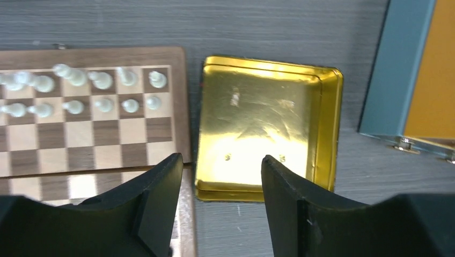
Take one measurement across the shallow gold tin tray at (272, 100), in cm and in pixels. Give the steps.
Actual size ≈ 17.3 cm
Edges: (200, 127), (337, 137)
Apparent size = √((337 - 200)² + (137 - 127)²) = 137 px
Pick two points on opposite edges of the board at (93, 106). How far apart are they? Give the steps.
Actual size ≈ 14.3 cm
Edges: (92, 49), (95, 169)
Apparent size = √((95 - 92)² + (169 - 49)²) = 120 px
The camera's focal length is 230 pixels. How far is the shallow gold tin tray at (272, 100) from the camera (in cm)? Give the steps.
Depth = focal length × actual size / apparent size = 230 × 17.3 / 137 = 29.0 cm
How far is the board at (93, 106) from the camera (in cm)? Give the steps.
Depth = focal length × actual size / apparent size = 230 × 14.3 / 120 = 27.4 cm
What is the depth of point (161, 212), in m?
0.102
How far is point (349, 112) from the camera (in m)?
0.337
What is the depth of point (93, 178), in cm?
27.3
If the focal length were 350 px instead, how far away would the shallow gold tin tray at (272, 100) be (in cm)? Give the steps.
Depth = focal length × actual size / apparent size = 350 × 17.3 / 137 = 44.2 cm
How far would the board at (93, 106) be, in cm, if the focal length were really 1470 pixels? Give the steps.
Depth = focal length × actual size / apparent size = 1470 × 14.3 / 120 = 175.2 cm
